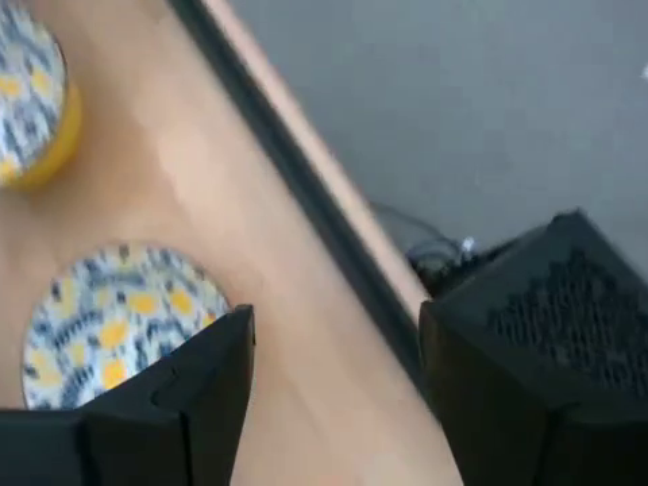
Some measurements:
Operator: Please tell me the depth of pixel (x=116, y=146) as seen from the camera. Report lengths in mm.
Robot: 282 mm.
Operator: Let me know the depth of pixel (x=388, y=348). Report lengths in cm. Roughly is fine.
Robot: 25 cm.
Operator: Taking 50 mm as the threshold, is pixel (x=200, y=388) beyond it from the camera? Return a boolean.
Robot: True
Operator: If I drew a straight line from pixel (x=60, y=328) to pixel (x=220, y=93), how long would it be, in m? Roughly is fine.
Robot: 0.18 m.
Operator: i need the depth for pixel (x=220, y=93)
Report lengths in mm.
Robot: 279 mm.
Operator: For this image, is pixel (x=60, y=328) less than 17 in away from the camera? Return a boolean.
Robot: True
